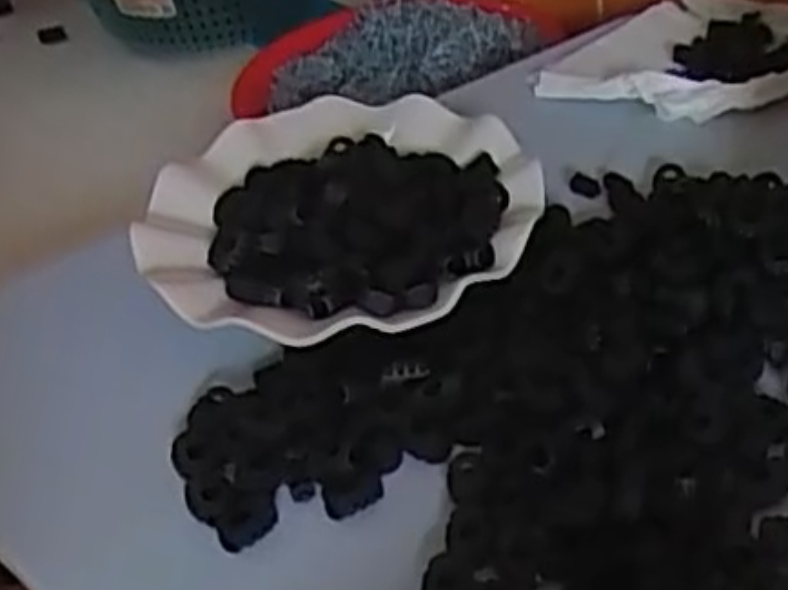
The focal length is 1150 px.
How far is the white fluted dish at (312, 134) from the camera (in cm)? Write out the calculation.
Opposite edges: (131, 250), (544, 188)
Actual size ≈ 19.4 cm
Size in the image = √((544 − 131)² + (250 − 188)²) = 418 px
Depth = focal length × actual size ÷ size in the image = 1150 × 19.4 ÷ 418 = 53.4 cm
